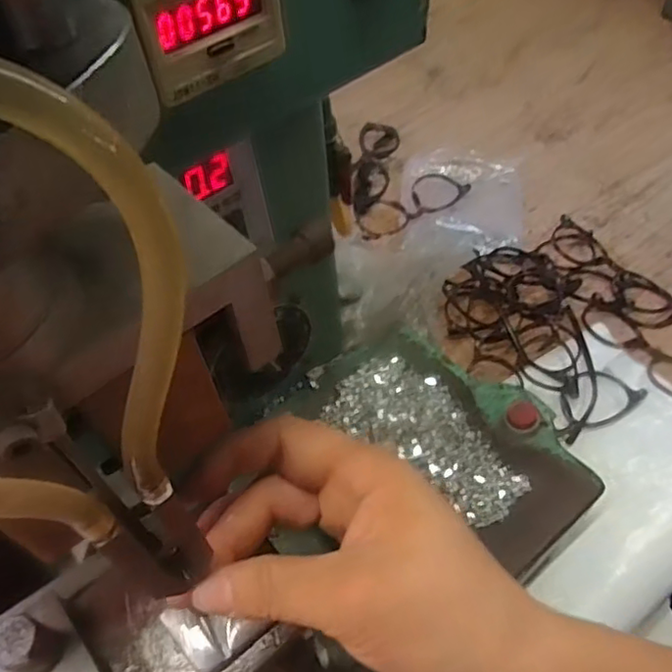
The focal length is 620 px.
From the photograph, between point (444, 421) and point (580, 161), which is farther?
point (580, 161)

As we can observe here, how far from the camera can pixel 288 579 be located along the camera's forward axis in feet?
0.674

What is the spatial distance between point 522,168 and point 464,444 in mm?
485

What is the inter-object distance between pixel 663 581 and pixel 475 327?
259 millimetres

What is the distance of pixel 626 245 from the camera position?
714 mm

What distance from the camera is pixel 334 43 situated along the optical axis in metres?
0.232

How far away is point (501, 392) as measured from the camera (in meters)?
0.452

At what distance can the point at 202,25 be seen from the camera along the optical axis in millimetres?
186

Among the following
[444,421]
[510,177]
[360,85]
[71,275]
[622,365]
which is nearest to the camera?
[71,275]

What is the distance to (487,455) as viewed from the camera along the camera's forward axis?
42.6 cm

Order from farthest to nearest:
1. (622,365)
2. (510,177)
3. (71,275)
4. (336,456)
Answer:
1. (510,177)
2. (622,365)
3. (336,456)
4. (71,275)

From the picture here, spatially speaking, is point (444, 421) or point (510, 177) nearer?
point (444, 421)

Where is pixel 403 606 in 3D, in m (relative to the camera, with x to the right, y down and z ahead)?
(0.021, 0.086, 0.192)

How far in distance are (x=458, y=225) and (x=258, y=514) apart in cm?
54.6

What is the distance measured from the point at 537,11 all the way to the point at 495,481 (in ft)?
3.027

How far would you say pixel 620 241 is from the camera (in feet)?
2.362

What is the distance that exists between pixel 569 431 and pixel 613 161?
439mm

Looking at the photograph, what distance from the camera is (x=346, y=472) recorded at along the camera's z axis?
0.223 meters

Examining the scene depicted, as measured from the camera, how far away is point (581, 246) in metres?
0.673

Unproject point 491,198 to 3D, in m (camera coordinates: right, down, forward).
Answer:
(0.186, -0.164, 0.754)

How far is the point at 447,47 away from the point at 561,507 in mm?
815

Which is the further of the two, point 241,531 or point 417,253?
point 417,253

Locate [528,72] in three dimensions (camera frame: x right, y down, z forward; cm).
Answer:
(29.0, -39.6, 95.8)
